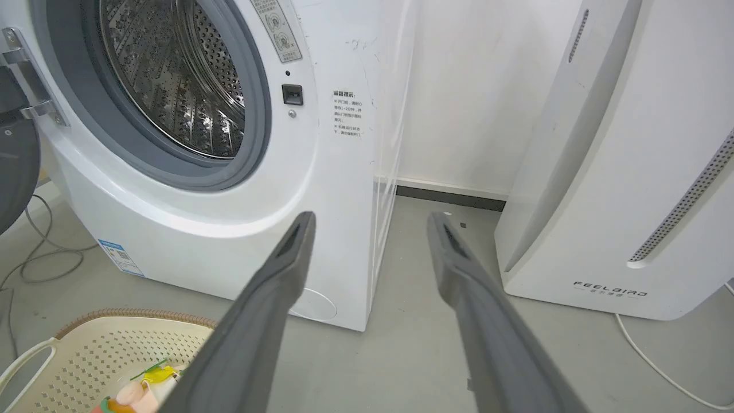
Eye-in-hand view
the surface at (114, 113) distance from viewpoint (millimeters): 450
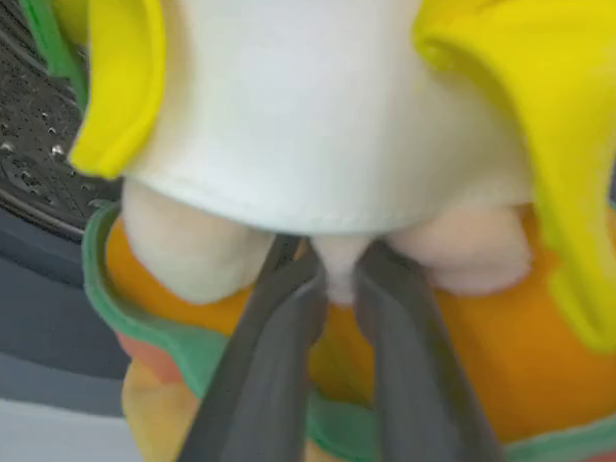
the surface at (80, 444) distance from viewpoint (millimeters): 268
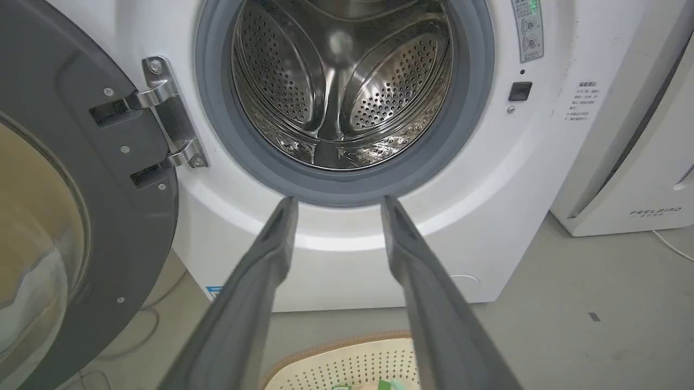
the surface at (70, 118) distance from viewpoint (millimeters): 230
